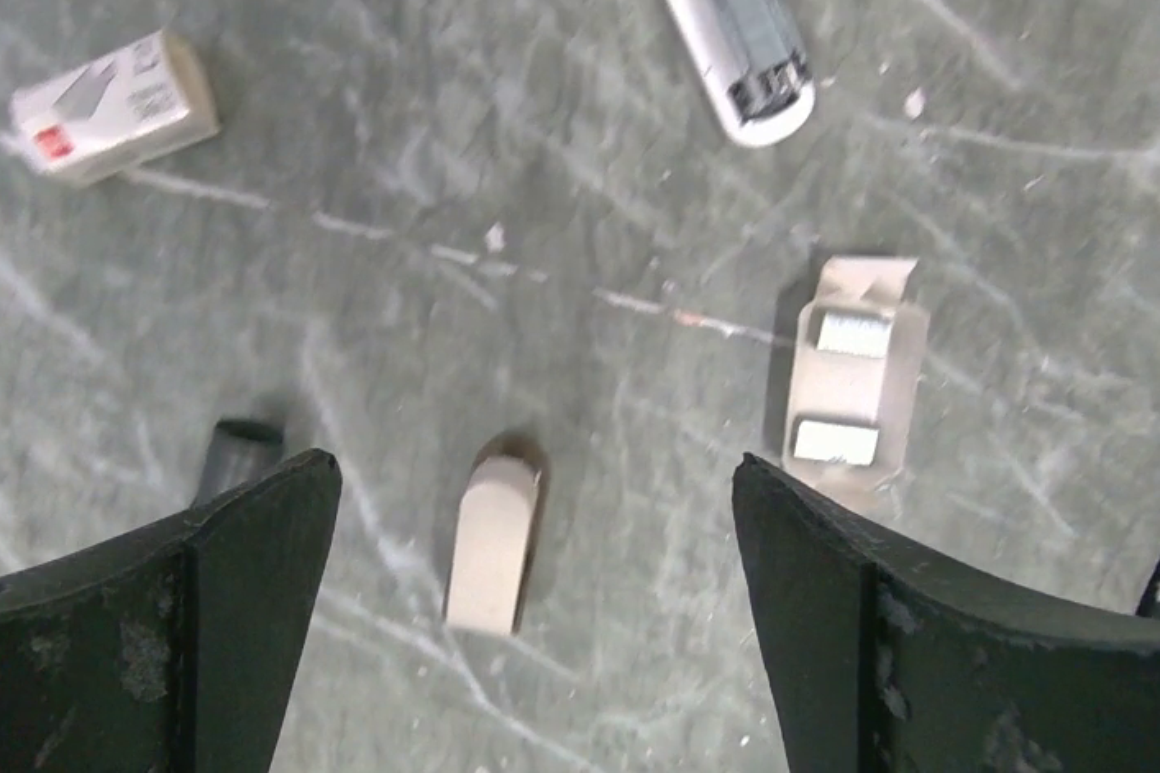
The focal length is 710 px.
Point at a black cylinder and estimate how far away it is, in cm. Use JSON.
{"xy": [242, 453], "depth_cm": 23.3}
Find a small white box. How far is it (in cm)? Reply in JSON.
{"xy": [125, 109], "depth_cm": 21.9}
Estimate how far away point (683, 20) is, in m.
0.223
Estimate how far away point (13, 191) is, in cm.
24.6
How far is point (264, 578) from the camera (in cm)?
11.3
